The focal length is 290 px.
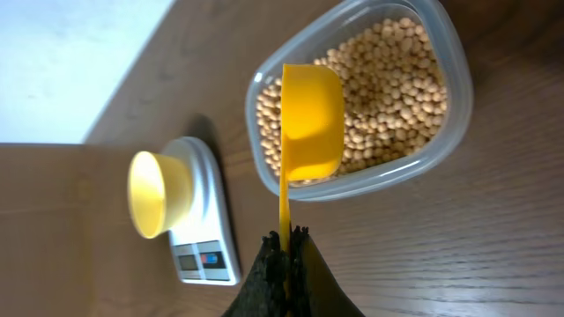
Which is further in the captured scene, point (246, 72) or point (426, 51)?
point (246, 72)

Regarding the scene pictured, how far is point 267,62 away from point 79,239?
1044mm

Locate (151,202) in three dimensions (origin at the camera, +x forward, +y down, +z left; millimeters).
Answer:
(436, 70, 196)

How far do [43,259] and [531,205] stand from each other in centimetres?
116.7

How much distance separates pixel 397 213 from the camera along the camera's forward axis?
0.234 meters

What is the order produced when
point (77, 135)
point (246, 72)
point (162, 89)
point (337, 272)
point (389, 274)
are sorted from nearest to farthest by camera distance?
point (389, 274) → point (337, 272) → point (246, 72) → point (162, 89) → point (77, 135)

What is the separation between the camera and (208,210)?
1.279 feet

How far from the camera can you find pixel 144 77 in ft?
1.986

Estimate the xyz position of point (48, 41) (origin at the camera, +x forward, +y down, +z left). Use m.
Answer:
(0.539, -0.219, 0.438)

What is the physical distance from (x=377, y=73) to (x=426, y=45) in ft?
0.116

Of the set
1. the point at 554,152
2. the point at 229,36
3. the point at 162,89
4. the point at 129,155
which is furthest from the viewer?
the point at 129,155

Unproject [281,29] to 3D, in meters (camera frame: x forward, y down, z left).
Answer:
(0.324, -0.145, -0.003)

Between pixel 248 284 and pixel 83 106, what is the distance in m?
0.911

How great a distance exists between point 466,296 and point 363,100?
15.6 centimetres

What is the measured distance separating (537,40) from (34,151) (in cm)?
124.5

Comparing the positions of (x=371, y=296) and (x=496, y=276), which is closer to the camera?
(x=496, y=276)

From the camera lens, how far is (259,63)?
351 mm

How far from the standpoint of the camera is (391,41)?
0.188 metres

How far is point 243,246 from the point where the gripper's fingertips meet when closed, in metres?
0.295

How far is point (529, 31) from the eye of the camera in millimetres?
176

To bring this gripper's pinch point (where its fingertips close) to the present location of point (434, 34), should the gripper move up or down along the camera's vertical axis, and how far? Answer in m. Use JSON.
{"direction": "up", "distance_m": 0.099}

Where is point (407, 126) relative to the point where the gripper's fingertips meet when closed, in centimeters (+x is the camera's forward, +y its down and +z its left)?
(9.6, -5.5, -8.6)

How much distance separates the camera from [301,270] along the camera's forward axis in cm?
7.0

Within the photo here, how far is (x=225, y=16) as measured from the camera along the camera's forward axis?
1.315 feet

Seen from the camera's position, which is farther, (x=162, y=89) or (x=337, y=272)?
(x=162, y=89)

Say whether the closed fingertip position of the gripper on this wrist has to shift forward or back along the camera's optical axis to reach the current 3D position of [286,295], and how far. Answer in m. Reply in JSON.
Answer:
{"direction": "back", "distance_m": 0.028}

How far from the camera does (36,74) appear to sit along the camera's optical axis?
0.620 meters
